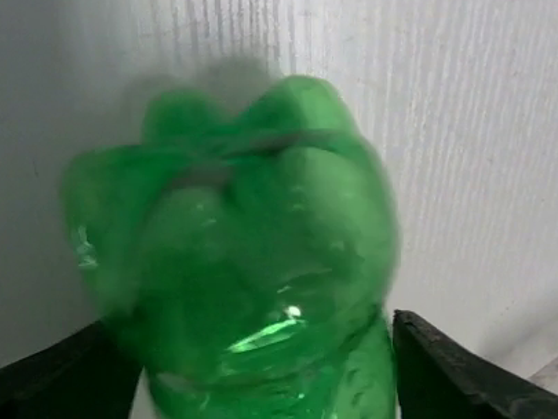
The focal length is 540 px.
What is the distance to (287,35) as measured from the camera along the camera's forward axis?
13.3 cm

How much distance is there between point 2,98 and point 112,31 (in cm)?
2.8

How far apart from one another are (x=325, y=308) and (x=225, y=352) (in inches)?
0.80

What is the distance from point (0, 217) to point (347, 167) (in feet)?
0.273

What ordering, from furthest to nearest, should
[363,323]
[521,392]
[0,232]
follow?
[0,232]
[363,323]
[521,392]

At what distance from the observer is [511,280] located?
0.186 m

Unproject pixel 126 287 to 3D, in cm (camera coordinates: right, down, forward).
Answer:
(-2.9, 1.5, 10.1)

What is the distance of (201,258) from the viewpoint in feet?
0.315

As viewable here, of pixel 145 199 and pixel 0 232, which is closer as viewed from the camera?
pixel 145 199

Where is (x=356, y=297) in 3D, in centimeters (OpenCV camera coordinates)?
(1.5, 1.7, 10.4)

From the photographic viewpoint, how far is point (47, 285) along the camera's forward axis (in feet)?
0.453

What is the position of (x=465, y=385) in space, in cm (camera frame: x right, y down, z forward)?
(3.1, 2.9, 8.8)

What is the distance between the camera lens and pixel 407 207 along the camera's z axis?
162mm

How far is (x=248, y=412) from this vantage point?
0.332 feet

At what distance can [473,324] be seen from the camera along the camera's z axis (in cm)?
18.9

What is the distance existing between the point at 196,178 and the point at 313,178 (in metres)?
0.022

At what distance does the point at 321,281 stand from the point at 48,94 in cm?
7.4

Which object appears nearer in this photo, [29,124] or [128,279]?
[128,279]

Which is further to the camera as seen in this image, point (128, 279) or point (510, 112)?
point (510, 112)

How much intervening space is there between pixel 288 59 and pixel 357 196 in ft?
0.150

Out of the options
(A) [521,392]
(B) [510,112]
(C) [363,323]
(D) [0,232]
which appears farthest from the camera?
(B) [510,112]

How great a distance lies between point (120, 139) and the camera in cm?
13.1

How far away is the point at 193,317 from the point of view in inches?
3.78
